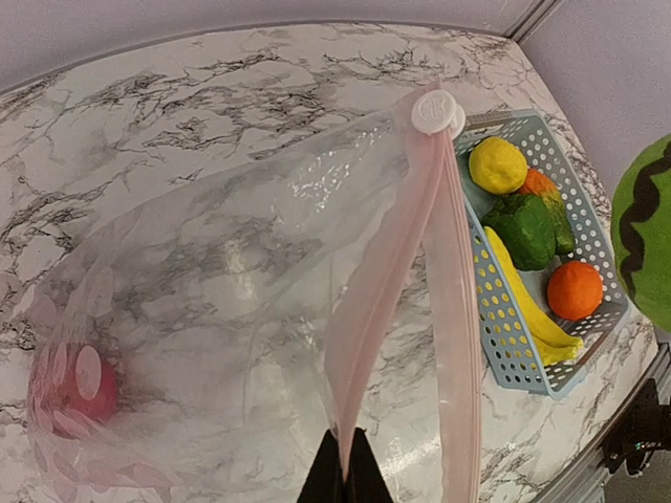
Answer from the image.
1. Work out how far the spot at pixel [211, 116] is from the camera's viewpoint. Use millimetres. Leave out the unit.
345
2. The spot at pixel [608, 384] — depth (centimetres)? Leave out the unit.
41.3
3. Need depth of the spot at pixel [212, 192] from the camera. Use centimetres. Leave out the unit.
32.3
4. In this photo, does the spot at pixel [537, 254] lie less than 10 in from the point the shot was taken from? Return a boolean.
false
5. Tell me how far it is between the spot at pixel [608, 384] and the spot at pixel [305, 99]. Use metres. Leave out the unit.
0.589
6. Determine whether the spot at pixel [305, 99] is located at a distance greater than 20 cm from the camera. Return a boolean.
true
